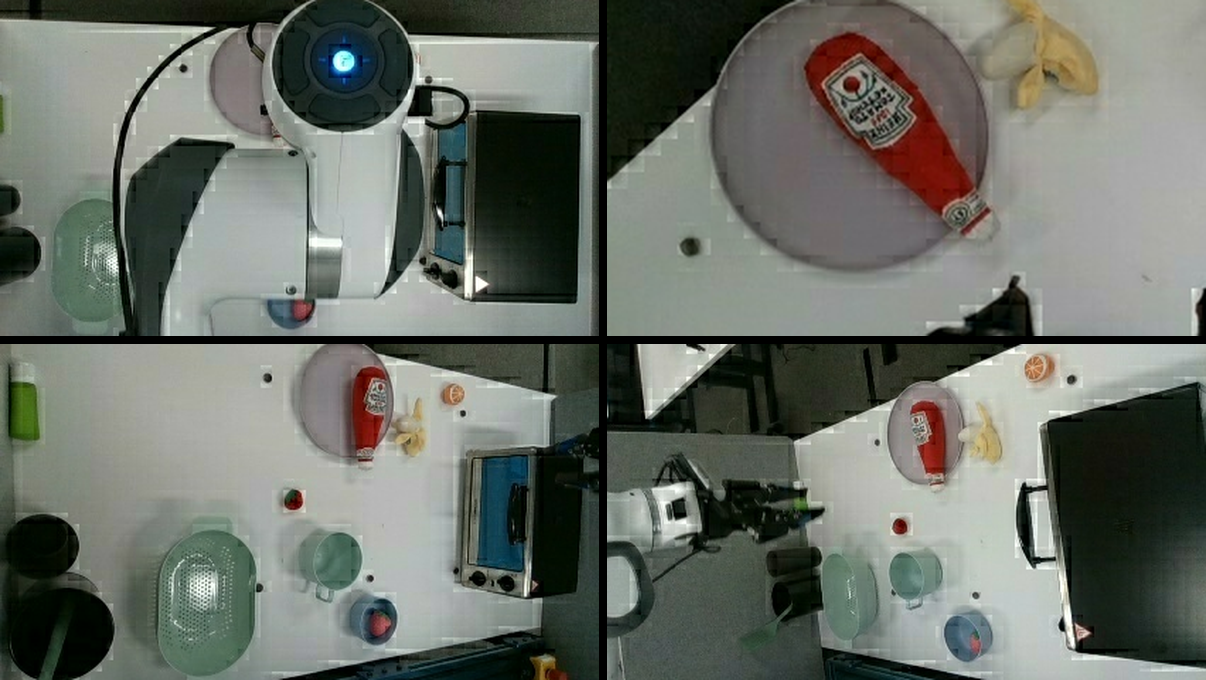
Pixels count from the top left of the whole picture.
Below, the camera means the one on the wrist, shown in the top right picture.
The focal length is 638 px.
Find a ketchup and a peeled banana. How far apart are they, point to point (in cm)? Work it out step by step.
Ketchup: at (891, 133), depth ≈ 53.2 cm
Peeled banana: at (1042, 50), depth ≈ 55.5 cm
Difference in the image plane ≈ 14.8 cm
Depth difference = 55.5 - 53.2 = 2.3 cm
Straight-line distance = sqrt(difference in the image plane^2 + depth difference^2) = sqrt(14.8^2 + 2.3^2) = 15.0 cm
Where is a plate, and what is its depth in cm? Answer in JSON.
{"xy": [771, 214], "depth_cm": 56.5}
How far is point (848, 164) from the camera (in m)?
0.572
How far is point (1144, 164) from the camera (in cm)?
59.5
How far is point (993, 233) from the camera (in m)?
0.586
